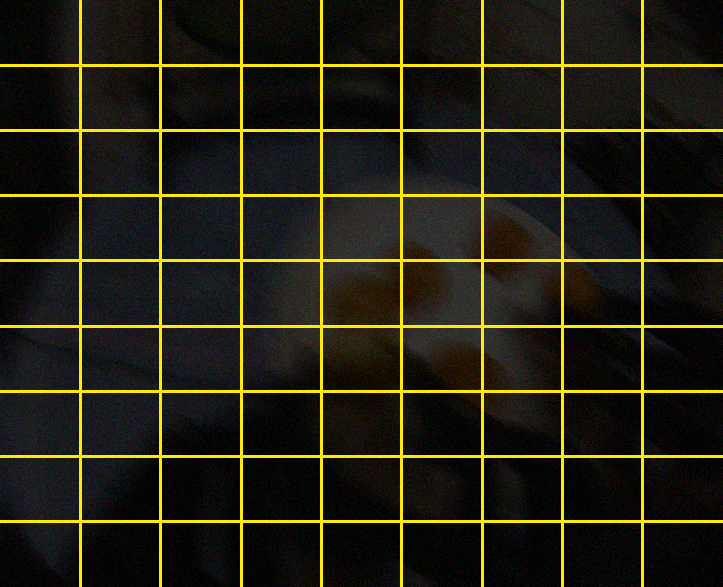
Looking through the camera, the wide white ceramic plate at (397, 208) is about 0.219 m away.
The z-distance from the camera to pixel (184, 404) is 0.127 m.
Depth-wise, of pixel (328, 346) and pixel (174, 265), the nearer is pixel (328, 346).
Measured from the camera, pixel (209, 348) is 0.152 m away.
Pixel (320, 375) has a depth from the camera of 0.105 m.
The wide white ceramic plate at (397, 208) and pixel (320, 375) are 0.158 m apart.
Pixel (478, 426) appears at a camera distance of 0.067 m.
